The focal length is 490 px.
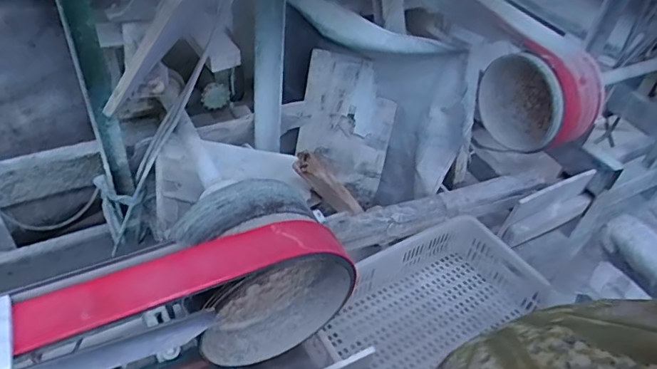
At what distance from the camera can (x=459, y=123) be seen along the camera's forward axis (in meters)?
1.401

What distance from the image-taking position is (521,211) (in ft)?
4.590

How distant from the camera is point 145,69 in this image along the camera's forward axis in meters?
0.949

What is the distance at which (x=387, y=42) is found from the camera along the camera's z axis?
4.832ft

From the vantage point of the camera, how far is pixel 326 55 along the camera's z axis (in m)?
1.531

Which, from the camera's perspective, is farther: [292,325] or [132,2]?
[132,2]

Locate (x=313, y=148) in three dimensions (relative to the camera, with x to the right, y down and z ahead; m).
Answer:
(-0.050, -0.123, 1.675)

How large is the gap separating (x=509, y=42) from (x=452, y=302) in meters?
0.768

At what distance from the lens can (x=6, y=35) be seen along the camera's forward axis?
3.805ft

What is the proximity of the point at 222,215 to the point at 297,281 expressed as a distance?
8.92 inches

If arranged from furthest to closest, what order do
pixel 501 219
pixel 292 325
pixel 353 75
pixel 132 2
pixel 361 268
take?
pixel 501 219, pixel 353 75, pixel 361 268, pixel 132 2, pixel 292 325

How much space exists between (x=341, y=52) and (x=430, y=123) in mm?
355

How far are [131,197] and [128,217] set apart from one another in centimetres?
5.7

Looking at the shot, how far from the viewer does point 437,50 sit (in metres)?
1.419

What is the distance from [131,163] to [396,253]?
0.747m

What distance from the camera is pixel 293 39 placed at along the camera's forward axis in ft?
4.810

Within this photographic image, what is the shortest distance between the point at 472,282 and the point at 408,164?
0.435 m

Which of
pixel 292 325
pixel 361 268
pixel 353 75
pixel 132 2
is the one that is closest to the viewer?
pixel 292 325

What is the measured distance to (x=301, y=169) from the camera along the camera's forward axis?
42.69 inches

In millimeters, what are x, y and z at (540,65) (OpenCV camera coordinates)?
(562, -316, 1295)

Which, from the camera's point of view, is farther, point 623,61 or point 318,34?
point 623,61

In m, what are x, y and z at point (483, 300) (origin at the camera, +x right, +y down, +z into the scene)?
(0.442, 0.332, 1.395)

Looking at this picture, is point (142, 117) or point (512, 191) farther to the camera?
point (512, 191)
